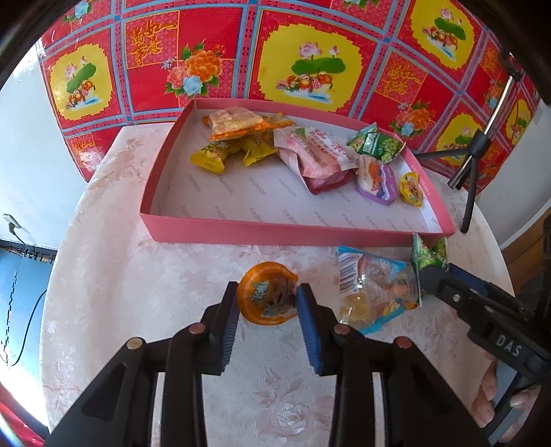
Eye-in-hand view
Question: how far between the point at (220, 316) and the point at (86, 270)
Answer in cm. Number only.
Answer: 11

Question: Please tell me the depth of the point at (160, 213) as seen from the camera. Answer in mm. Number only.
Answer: 142

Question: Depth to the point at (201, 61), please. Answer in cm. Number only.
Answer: 16

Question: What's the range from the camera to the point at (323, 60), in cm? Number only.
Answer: 16

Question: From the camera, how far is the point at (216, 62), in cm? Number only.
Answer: 16

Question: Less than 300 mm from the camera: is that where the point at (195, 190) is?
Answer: yes

